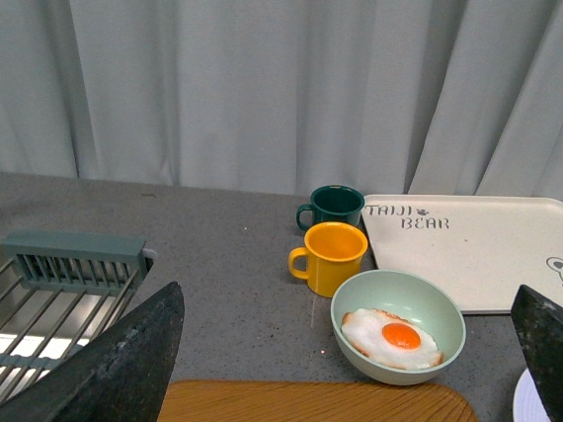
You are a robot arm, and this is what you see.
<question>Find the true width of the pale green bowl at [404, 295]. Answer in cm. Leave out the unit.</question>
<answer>13.3</answer>
